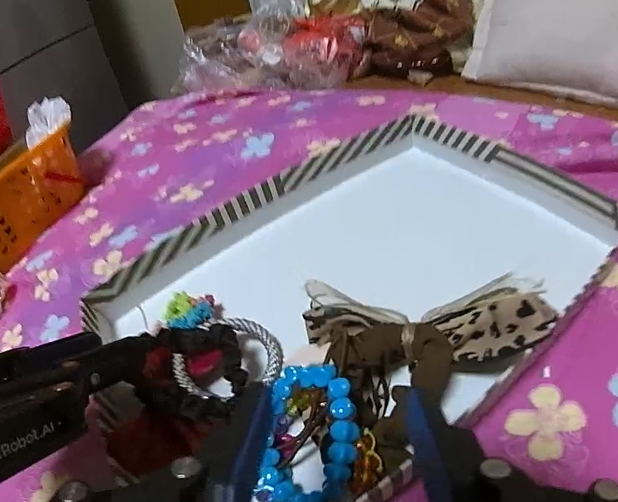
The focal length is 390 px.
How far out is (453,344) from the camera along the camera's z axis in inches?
6.67

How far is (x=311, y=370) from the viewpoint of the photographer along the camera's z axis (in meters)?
0.16

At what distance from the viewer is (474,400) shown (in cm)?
16.6

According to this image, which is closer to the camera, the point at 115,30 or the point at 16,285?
the point at 16,285

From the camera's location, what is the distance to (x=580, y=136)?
12.85 inches

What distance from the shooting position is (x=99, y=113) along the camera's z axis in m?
1.19

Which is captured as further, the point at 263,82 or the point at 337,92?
the point at 263,82

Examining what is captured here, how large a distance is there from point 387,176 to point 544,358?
20.9cm

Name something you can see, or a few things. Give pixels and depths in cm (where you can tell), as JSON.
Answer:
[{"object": "leopard-print bow", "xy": [479, 322], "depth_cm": 16.4}, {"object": "blue bead bracelet", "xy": [327, 443]}]

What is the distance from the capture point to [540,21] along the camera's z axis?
1.734 feet

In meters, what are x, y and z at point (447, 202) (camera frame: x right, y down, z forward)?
(0.107, -0.040, 0.289)

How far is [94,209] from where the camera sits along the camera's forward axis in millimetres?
475

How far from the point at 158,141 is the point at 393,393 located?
57.2cm

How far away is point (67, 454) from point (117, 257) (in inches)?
7.04

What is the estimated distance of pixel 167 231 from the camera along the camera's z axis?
369 mm

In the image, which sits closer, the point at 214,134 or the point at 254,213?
the point at 254,213

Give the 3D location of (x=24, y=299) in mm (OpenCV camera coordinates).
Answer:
(-322, 44, 350)

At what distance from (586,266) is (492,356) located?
0.391 feet
